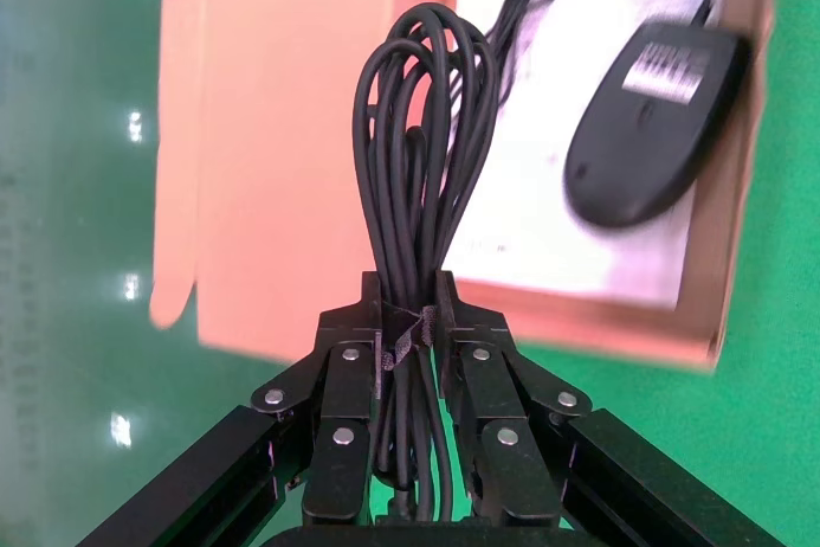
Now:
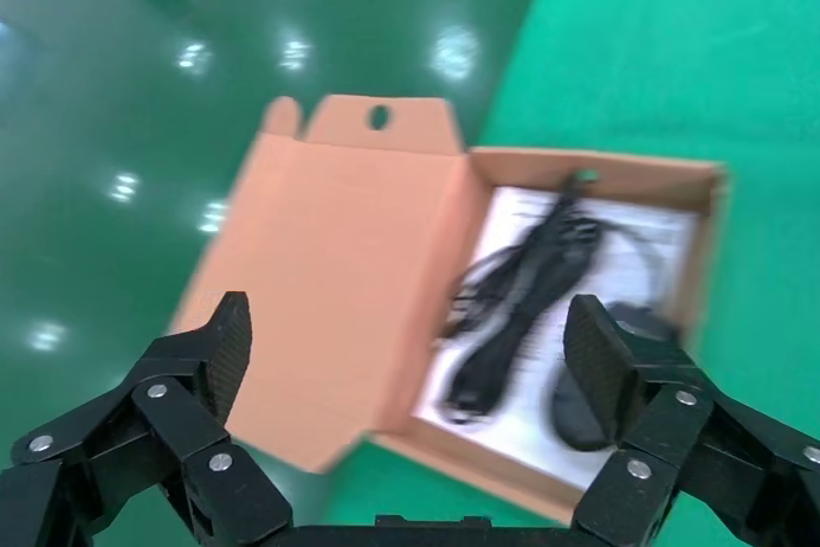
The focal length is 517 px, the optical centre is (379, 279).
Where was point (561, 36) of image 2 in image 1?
out of view
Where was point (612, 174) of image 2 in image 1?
out of view
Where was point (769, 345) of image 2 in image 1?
out of view
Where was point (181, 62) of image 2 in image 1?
out of view
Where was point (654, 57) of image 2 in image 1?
out of view
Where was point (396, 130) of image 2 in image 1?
out of view
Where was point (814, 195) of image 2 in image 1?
out of view
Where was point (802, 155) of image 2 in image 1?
out of view
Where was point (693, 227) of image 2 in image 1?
out of view
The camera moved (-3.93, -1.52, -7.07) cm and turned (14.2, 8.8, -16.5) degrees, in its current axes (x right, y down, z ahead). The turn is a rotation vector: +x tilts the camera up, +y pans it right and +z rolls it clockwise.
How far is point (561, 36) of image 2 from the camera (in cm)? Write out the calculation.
Same point in image 1: out of view, so can't triangulate
Depth ≈ 45.1 cm
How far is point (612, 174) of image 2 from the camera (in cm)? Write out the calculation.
Same point in image 1: out of view, so can't triangulate
Depth ≈ 36.4 cm
